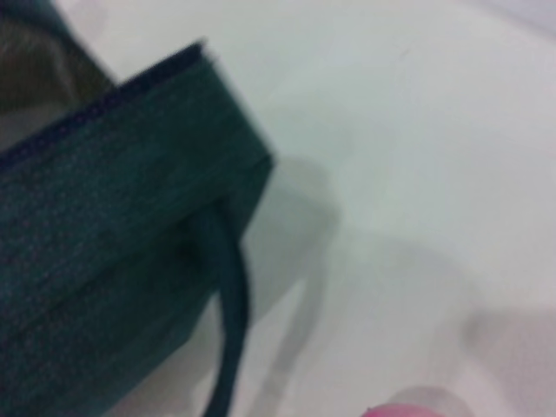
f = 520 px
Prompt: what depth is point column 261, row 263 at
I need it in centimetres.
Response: 34.1

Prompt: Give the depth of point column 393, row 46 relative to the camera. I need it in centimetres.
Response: 40.9

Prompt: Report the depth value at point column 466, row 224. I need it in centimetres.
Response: 32.7

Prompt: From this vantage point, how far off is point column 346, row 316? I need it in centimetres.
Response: 31.3

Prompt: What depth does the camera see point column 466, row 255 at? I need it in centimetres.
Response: 31.8

